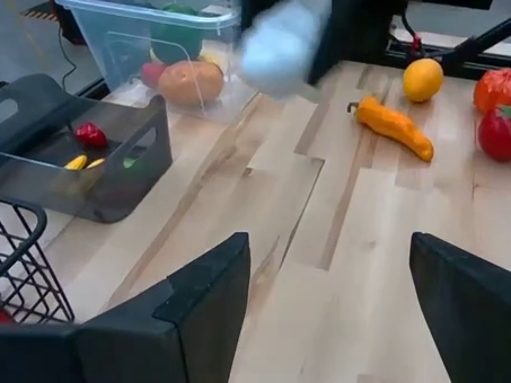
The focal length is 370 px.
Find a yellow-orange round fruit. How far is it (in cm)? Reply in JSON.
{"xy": [424, 72], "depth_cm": 52.6}
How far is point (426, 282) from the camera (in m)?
0.094
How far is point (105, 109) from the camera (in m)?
0.445
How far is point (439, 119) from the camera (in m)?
0.522
